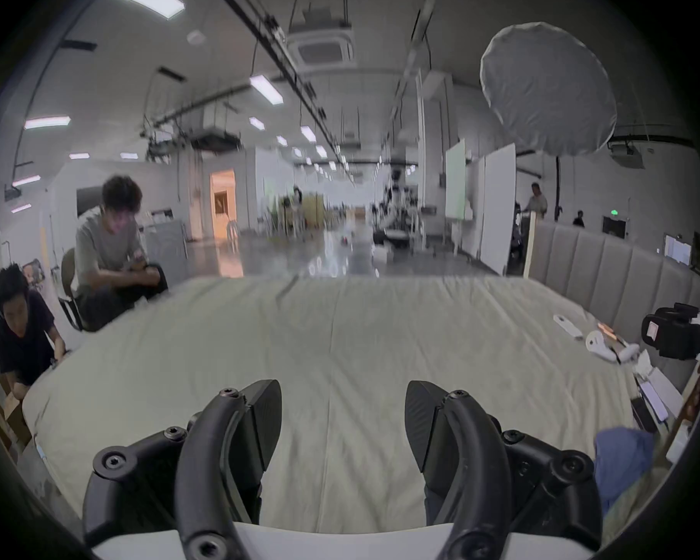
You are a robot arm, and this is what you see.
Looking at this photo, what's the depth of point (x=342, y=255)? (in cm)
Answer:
375.2 cm
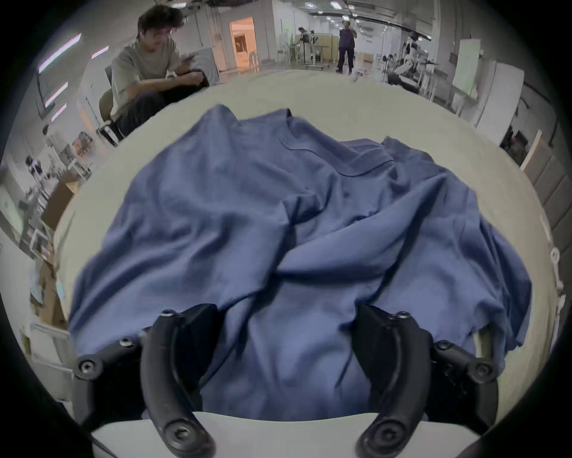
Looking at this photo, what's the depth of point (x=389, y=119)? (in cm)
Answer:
29.1 cm
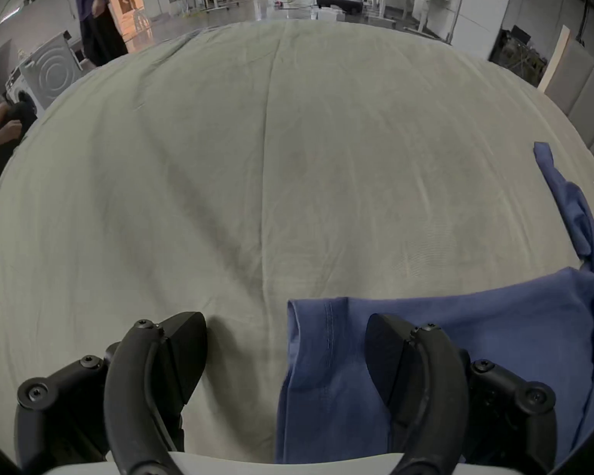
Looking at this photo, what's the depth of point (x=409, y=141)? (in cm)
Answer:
18.5 cm
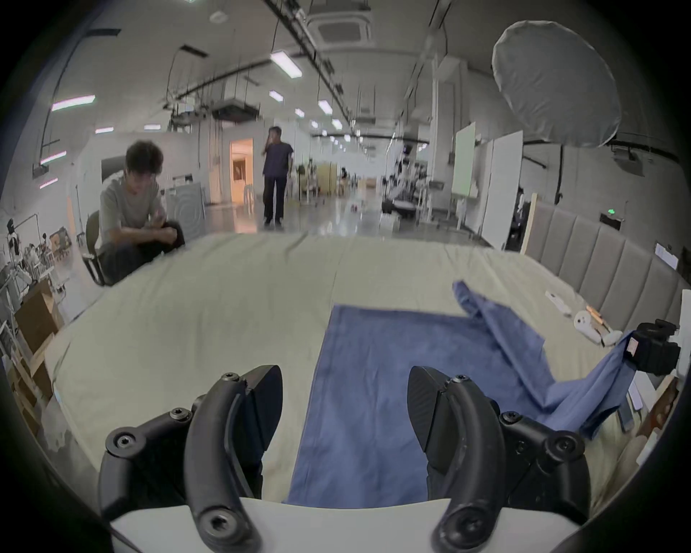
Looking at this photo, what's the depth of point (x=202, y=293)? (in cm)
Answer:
46.8 cm
